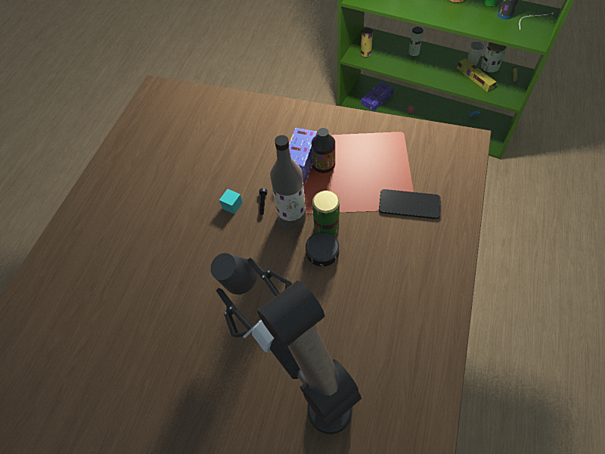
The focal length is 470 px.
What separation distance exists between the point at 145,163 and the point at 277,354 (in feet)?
2.604

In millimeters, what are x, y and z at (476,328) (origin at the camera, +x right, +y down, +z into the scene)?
(707, 415, 1923)

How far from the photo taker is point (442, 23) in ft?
6.466

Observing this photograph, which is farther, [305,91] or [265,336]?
[305,91]

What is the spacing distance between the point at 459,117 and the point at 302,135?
4.902 feet

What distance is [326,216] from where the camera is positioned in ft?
3.741

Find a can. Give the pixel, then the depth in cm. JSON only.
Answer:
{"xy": [322, 249], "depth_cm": 117.2}

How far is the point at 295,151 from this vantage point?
51.16 inches

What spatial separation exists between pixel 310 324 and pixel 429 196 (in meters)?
0.694

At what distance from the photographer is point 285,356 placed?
2.849 ft

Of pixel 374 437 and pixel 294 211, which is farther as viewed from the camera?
pixel 294 211

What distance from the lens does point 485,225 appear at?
217.9 cm

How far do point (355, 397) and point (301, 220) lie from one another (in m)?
0.523

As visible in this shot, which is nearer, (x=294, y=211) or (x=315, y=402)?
(x=315, y=402)

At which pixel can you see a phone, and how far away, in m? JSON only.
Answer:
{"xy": [410, 203], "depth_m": 1.260}

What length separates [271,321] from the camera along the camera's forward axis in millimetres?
681

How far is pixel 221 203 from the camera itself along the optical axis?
4.187 feet

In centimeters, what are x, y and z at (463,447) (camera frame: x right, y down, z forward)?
(58.0, 79.2, 169.5)

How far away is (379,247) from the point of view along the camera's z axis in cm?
120.6

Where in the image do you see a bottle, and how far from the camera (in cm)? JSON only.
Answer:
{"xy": [323, 151], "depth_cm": 126.5}
